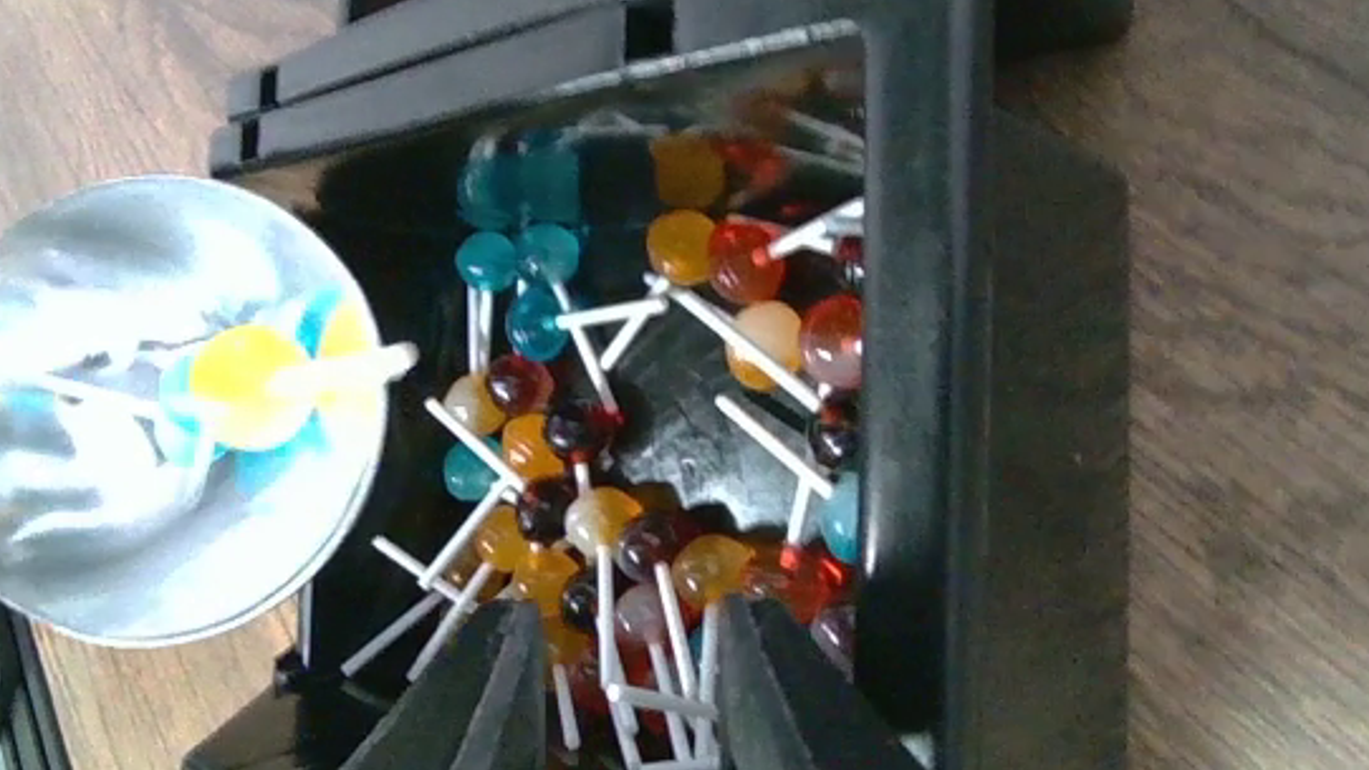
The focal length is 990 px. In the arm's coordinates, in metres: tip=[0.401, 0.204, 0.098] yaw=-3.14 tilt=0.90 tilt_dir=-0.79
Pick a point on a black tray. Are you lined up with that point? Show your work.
Black tray: pixel (1041, 690)
Going straight down, the gripper lands at: (977, 576)
Gap right in the image ≈ 0.025 m
Gap up in the image ≈ -0.006 m
Image right, in the arm's axes = (cos(yaw), sin(yaw)) = (cos(-3.14), sin(-3.14)) = (-1.000, -0.002)
Image up, in the arm's axes = (-sin(yaw), cos(yaw)) = (0.002, -1.000)
Move = gap right × image right + gap up × image up = 0.025 × (-1.000, -0.002) + (-0.006) × (0.002, -1.000) = (-0.025, 0.006) m
New position = tip + move = (0.401, 0.204) + (-0.025, 0.006) = (0.376, 0.210) m
Distance to move = √((-0.025)² + 0.006²) = 0.026 m
Lined up (within 0.02 m)? 0.026 ≥ 0.02, so no
